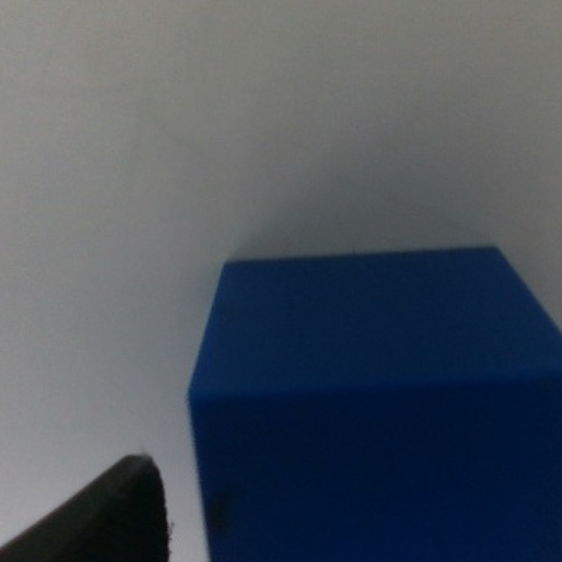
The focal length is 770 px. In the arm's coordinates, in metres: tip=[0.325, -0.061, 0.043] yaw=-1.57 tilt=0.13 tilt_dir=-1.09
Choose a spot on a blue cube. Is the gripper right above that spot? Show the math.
Blue cube: pixel (386, 393)
Where the gripper would land: (396, 519)
Offset right in the picture ≈ -0.005 m
Offset up in the picture ≈ 0.029 m
Picture right, in the arm's axes = (cos(yaw), sin(yaw)) = (cos(-1.57), sin(-1.57)) = (0.001, -1.000)
Picture up, in the arm's axes = (-sin(yaw), cos(yaw)) = (1.000, 0.001)
Move = offset right × picture right + offset up × picture up = -0.005 × (0.001, -1.000) + 0.029 × (1.000, 0.001) = (0.029, 0.005) m
Goal = tip + move = (0.325, -0.061) + (0.029, 0.005) = (0.354, -0.056) m
Distance to move = √(0.029² + 0.005²) = 0.029 m
Lined up (within 0.02 m)? 0.029 ≥ 0.02, so no
